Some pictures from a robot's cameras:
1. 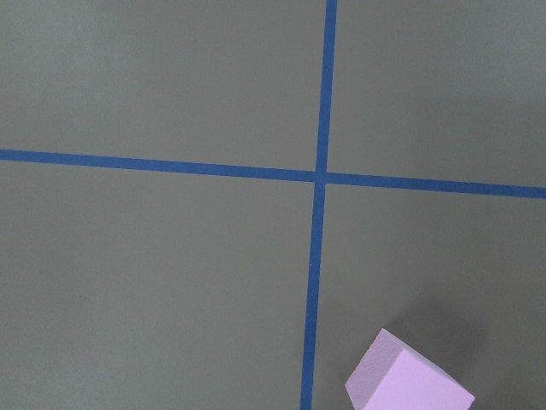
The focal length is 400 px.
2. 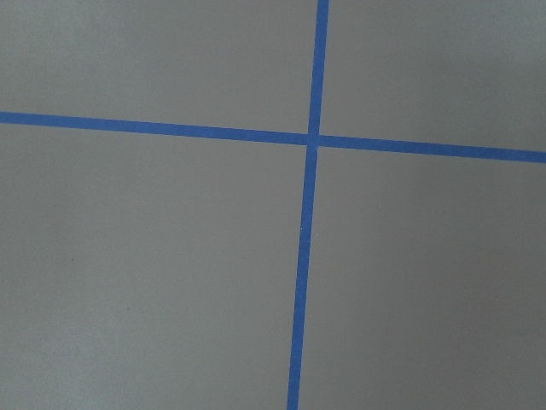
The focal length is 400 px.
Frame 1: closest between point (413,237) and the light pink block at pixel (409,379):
light pink block at pixel (409,379)
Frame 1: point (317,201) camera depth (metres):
0.358
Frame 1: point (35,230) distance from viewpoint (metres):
0.361
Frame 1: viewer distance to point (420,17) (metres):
0.365
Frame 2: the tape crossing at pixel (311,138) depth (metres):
0.352
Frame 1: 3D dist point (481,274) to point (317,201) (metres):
0.159
